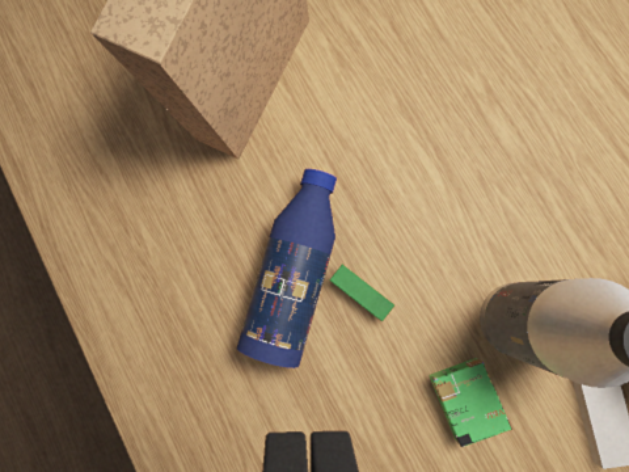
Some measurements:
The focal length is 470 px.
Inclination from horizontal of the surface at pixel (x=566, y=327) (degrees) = 63 degrees
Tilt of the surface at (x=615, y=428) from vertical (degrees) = 90 degrees
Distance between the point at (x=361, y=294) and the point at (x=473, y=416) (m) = 0.131 meters
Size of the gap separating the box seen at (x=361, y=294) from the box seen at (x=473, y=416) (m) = 0.061 meters
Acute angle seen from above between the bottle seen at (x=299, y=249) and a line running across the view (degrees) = 74 degrees
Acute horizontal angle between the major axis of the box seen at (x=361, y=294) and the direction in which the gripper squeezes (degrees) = 40 degrees
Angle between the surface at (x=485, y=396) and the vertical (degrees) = 90 degrees
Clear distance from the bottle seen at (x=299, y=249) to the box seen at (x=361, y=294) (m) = 0.006 meters
